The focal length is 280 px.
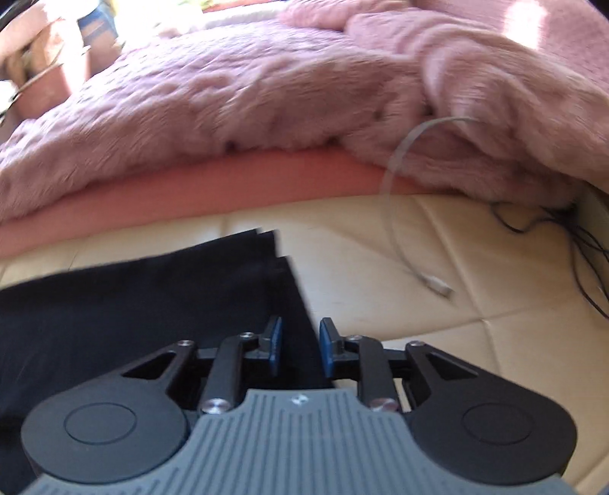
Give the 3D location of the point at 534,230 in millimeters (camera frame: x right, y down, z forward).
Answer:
(253, -27, 231)

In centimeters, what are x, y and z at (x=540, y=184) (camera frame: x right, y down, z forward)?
(26.8, -8.0, 22.8)

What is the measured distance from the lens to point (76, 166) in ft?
0.92

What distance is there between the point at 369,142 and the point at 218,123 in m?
0.17

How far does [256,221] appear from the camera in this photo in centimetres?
26.5

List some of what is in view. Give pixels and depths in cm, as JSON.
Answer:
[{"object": "plug", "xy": [438, 283], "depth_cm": 20.3}, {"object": "pants", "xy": [152, 304], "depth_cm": 18.0}]

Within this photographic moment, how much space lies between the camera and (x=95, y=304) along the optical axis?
7.13 inches

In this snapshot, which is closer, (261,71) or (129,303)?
(129,303)

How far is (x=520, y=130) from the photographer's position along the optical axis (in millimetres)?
163

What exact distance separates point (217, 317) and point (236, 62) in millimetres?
591

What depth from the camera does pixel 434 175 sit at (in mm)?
275

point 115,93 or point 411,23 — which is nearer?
point 411,23

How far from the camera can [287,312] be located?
0.17 meters

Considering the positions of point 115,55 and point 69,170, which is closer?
point 69,170

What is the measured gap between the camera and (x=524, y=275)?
0.20 meters

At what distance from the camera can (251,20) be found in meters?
1.39

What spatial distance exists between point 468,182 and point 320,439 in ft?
0.99

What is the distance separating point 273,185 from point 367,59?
0.614 ft
